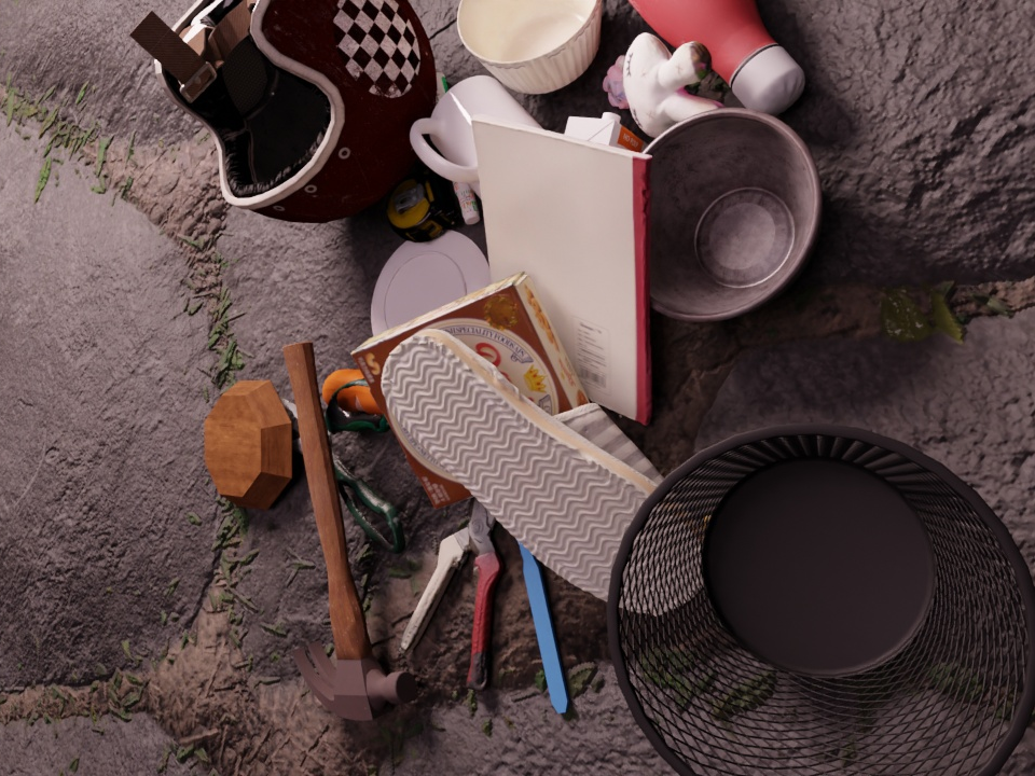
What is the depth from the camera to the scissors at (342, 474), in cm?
87.5
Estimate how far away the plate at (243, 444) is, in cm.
95.0
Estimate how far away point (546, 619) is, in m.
0.761
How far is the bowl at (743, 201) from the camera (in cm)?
68.4
